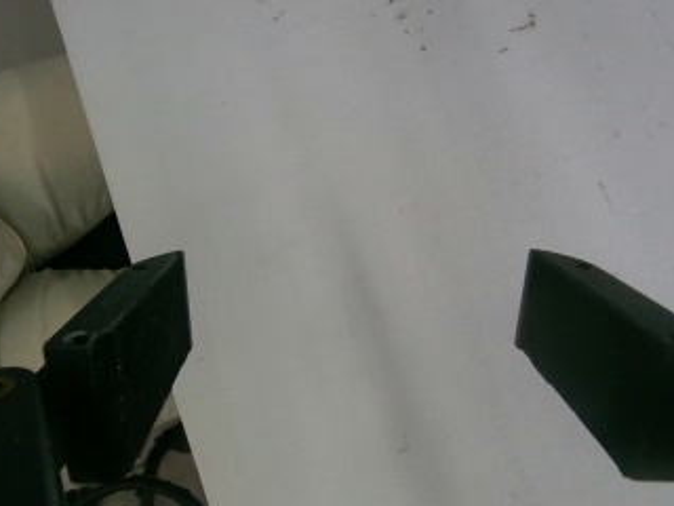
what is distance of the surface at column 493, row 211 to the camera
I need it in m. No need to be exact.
0.23 meters

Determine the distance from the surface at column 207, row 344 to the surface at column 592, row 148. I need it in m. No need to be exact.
0.22 meters

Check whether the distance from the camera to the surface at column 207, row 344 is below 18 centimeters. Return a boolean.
false

